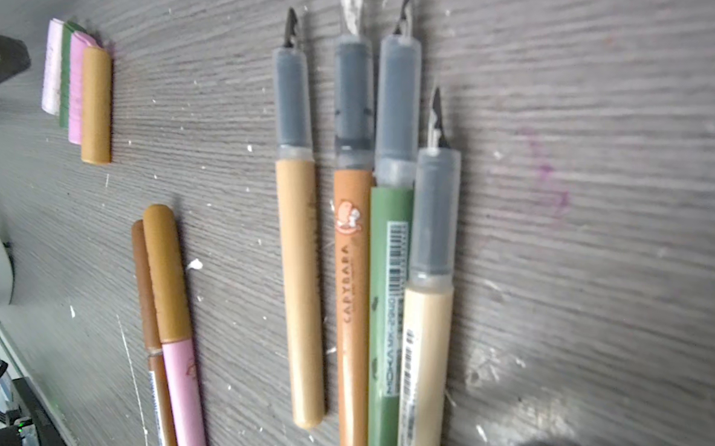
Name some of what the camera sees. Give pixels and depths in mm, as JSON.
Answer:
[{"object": "pink pen", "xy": [174, 367], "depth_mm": 188}, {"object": "cream pen", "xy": [423, 420], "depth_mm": 95}]

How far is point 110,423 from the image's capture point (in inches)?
11.32

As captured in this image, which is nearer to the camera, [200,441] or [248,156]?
[248,156]

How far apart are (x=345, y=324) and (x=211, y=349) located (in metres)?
0.10

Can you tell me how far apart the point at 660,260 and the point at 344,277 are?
0.08 m

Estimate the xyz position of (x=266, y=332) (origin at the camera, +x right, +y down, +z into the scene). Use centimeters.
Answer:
(-3.3, 3.9, 15.5)

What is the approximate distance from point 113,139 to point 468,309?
23.8 cm

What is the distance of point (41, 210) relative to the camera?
0.39 m

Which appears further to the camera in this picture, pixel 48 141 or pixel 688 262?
pixel 48 141

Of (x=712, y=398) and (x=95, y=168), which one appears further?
(x=95, y=168)

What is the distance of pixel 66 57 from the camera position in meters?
0.28

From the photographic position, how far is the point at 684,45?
0.214 ft

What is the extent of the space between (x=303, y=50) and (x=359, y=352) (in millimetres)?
90

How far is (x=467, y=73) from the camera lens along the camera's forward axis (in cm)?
9.6

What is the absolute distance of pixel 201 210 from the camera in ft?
0.62

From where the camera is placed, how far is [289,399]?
0.480 ft

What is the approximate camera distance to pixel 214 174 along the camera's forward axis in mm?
179

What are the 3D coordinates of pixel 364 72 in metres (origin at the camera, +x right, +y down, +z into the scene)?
(0.003, -0.037, 0.114)
